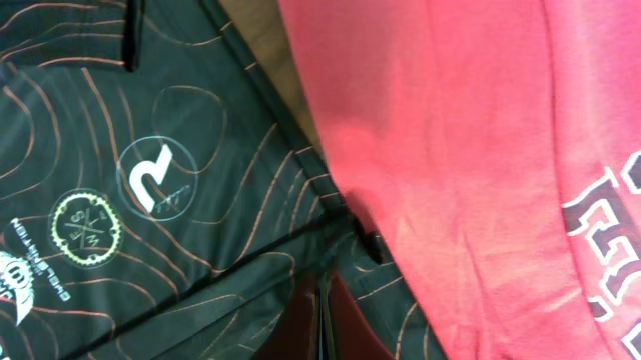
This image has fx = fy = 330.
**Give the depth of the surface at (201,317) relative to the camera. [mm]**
173 millimetres.

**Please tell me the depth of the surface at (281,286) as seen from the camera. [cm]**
16.7 centimetres.

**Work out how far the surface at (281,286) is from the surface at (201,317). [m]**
0.048 metres.

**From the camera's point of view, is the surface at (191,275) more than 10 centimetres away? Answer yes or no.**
Yes.

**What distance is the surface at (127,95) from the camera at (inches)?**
6.5 inches.

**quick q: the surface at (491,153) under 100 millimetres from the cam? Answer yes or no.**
No.

